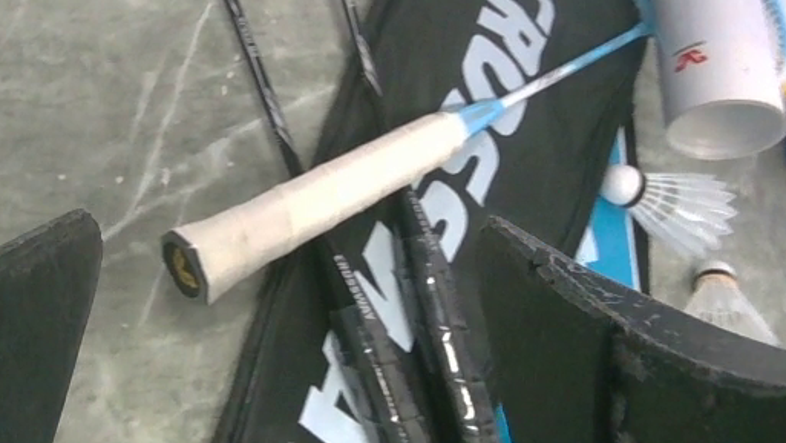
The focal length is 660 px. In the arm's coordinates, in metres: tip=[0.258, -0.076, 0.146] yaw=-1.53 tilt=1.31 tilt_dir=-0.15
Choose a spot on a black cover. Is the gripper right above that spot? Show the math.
Black cover: pixel (472, 36)
Where the gripper would land: (90, 294)
Error right in the picture ≈ 0.190 m
Error up in the picture ≈ 0.160 m
Picture right, in the arm's axes = (cos(yaw), sin(yaw)) = (cos(-1.53), sin(-1.53)) = (0.041, -0.999)
Picture up, in the arm's axes = (-sin(yaw), cos(yaw)) = (0.999, 0.041)
Move = error right × picture right + error up × picture up = 0.190 × (0.041, -0.999) + 0.160 × (0.999, 0.041) = (0.168, -0.183) m
New position = tip + move = (0.258, -0.076) + (0.168, -0.183) = (0.426, -0.259) m
Length of the move = √(0.168² + (-0.183)²) = 0.248 m
Lined up (within 0.02 m)? 0.248 ≥ 0.02, so no
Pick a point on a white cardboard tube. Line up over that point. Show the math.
White cardboard tube: pixel (720, 83)
Where the gripper would land: (90, 294)
Error right in the picture ≈ 0.320 m
Error up in the picture ≈ 0.138 m
Picture right, in the arm's axes = (cos(yaw), sin(yaw)) = (cos(-1.53), sin(-1.53)) = (0.041, -0.999)
Picture up, in the arm's axes = (-sin(yaw), cos(yaw)) = (0.999, 0.041)
Move = error right × picture right + error up × picture up = 0.320 × (0.041, -0.999) + 0.138 × (0.999, 0.041) = (0.151, -0.314) m
New position = tip + move = (0.258, -0.076) + (0.151, -0.314) = (0.409, -0.390) m
Length of the move = √(0.151² + (-0.314)²) = 0.348 m
Lined up to begin with (within 0.02 m)? 0.348 ≥ 0.02, so no
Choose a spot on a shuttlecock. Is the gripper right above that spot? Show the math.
Shuttlecock: pixel (676, 201)
Where the gripper would land: (90, 294)
Error right in the picture ≈ 0.350 m
Error up in the picture ≈ 0.084 m
Picture right, in the arm's axes = (cos(yaw), sin(yaw)) = (cos(-1.53), sin(-1.53)) = (0.041, -0.999)
Picture up, in the arm's axes = (-sin(yaw), cos(yaw)) = (0.999, 0.041)
Move = error right × picture right + error up × picture up = 0.350 × (0.041, -0.999) + 0.084 × (0.999, 0.041) = (0.098, -0.346) m
New position = tip + move = (0.258, -0.076) + (0.098, -0.346) = (0.356, -0.422) m
Length of the move = √(0.098² + (-0.346)²) = 0.360 m
Lined up (within 0.02 m)? 0.360 ≥ 0.02, so no
